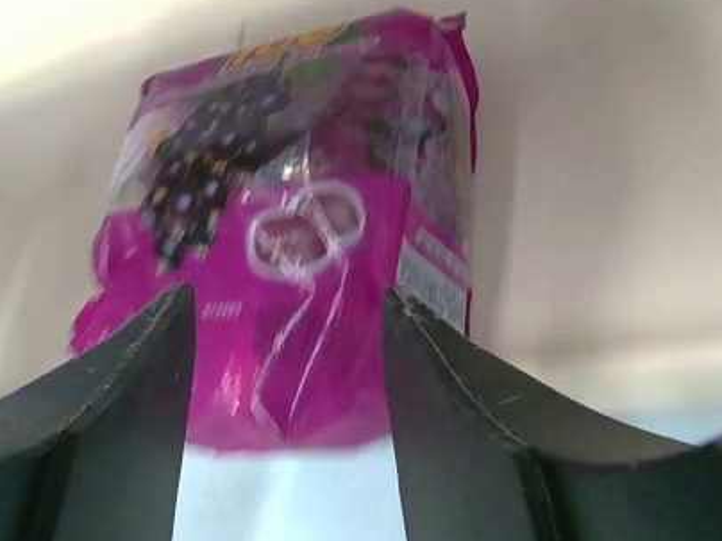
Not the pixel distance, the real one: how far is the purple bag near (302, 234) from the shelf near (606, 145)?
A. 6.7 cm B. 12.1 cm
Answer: B
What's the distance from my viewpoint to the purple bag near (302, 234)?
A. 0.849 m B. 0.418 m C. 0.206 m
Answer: C
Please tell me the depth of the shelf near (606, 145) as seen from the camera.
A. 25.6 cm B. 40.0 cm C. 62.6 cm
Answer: A
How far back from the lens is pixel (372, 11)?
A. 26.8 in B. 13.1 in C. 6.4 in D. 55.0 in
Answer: B
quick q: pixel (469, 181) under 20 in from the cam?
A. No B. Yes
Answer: B
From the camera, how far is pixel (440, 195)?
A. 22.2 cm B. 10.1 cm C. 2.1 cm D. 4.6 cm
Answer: A
